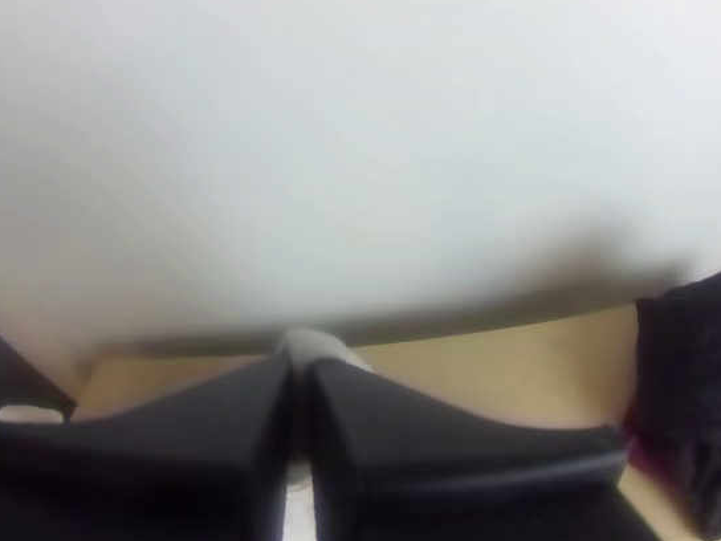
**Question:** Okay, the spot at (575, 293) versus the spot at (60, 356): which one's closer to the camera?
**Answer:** the spot at (575, 293)

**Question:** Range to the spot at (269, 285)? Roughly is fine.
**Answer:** 78 cm

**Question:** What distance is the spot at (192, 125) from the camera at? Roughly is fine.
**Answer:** 56 cm

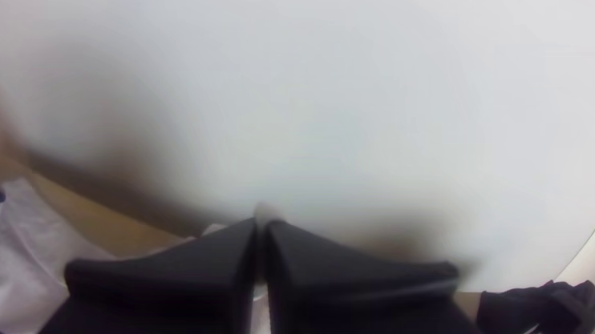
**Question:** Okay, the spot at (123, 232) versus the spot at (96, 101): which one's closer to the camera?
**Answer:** the spot at (123, 232)

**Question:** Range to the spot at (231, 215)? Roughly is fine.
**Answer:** 46 cm

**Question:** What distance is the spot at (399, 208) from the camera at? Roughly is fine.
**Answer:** 40 cm

